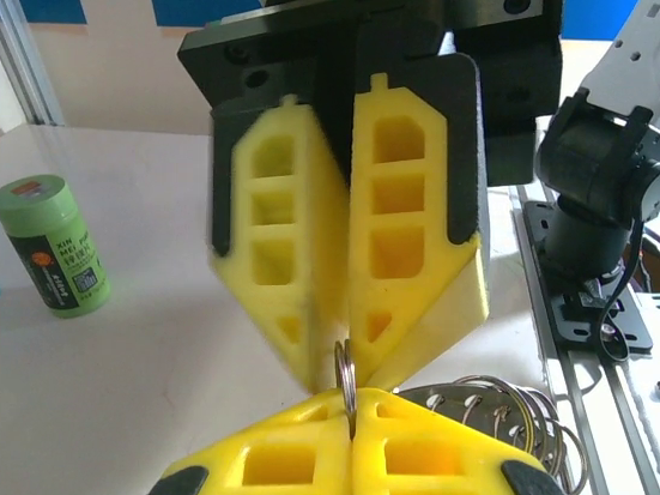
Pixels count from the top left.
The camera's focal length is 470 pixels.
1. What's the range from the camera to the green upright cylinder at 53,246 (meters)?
Roughly 0.349 m from the viewpoint.
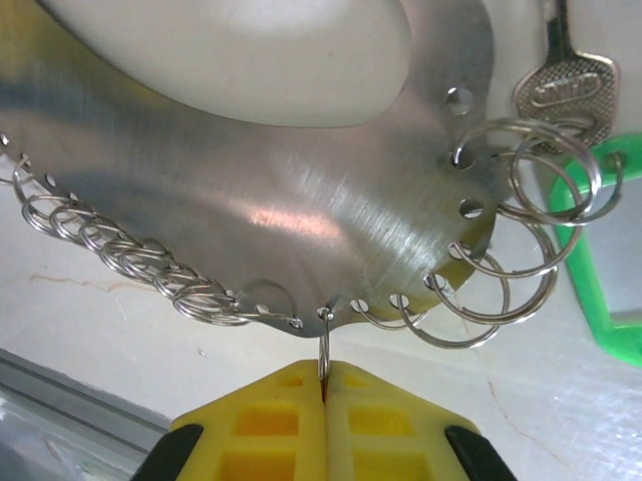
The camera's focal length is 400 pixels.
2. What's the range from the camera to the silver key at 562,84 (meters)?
Roughly 0.062 m from the viewpoint.
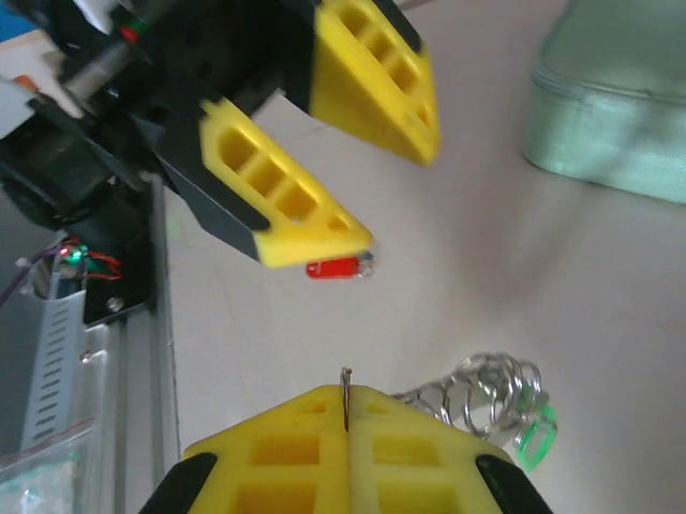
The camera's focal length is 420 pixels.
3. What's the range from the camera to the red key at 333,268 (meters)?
Roughly 0.364 m from the viewpoint.
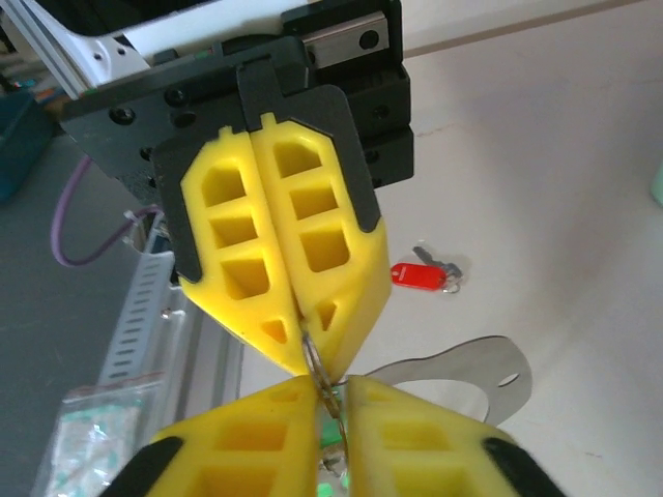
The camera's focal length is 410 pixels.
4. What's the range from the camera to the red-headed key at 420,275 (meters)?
Roughly 0.338 m from the viewpoint.
